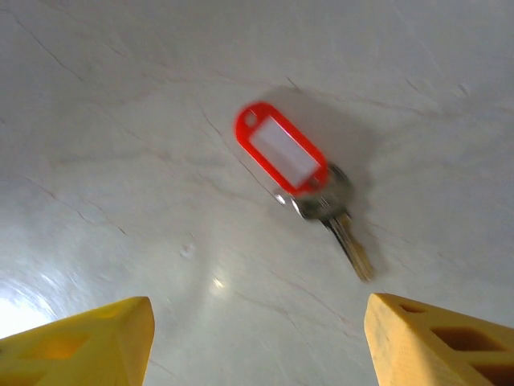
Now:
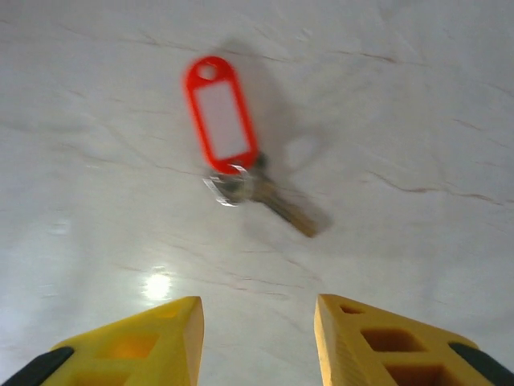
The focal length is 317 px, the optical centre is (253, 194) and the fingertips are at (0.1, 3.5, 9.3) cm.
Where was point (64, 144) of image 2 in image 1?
[201, 176]
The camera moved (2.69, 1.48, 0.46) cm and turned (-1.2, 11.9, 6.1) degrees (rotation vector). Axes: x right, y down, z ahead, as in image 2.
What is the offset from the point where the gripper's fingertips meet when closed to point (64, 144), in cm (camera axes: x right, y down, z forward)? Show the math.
Same point in image 1: (201, 176)
Lens distortion: small
With the camera's turn undone = (201, 176) rotated by (1.2, -11.9, -6.1) degrees = (128, 178)
Disparity in x = 128 − 64 = 64 px
Pixels from centre = 128 − 253 = -125 px
Depth = (focal length × move right − pixels from centre × move ahead) / disparity = (317 × 2.69 − (-125) × 0.46) / 64 = (852.73 − (-57.5)) / 64 = 910.23 / 64 = 14.2 cm
Right of the camera = (x − centre x) × depth / focal length = (64 − 253) × 14.2 / 317 = -8.5 cm
Down from the camera = (y − centre y) × depth / focal length = (144 − 194) × 14.2 / 317 = -2.2 cm
From the fingertips = (right, down, depth) − fingertips = (-8.5, -2.2, 14.2) − (0.1, 3.5, 9.3) = (-8.6, -5.7, 4.9) cm
Between the fingers? no
